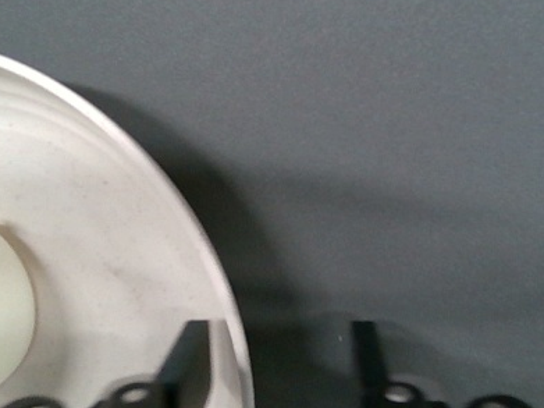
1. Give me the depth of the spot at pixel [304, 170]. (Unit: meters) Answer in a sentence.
Measured from the camera, the spot at pixel [304, 170] is 0.160 m away.
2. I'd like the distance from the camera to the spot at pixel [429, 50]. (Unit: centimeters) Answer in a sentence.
In this image, the depth of the spot at pixel [429, 50] is roughly 14.3 cm.
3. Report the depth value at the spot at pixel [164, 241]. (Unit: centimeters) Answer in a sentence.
The spot at pixel [164, 241] sits 16.6 cm from the camera.
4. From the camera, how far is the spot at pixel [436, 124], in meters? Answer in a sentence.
The distance from the camera to the spot at pixel [436, 124] is 0.147 m.
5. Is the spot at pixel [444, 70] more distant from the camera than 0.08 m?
yes
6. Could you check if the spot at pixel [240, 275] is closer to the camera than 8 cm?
no
